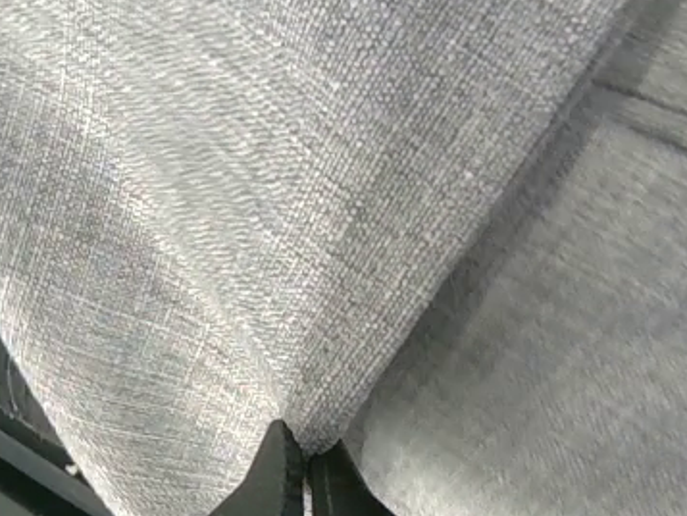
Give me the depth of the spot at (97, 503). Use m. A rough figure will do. ~0.24 meters
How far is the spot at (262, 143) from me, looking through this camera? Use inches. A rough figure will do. ~5 inches
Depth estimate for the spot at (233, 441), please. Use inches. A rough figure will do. ~6 inches
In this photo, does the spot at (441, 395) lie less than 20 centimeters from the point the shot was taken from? yep
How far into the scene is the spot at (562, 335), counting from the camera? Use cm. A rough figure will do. ~12 centimeters
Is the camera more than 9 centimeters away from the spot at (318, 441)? yep
